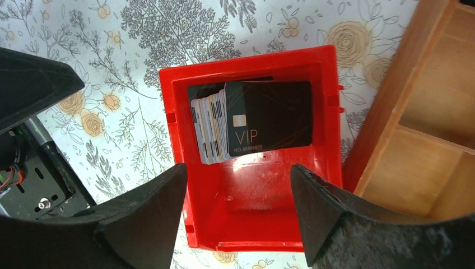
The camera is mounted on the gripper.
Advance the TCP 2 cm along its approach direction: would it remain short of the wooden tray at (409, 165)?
yes
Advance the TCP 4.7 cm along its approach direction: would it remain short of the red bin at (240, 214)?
no
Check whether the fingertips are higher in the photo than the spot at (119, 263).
yes
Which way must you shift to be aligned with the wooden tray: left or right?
right
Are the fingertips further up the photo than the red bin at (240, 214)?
yes
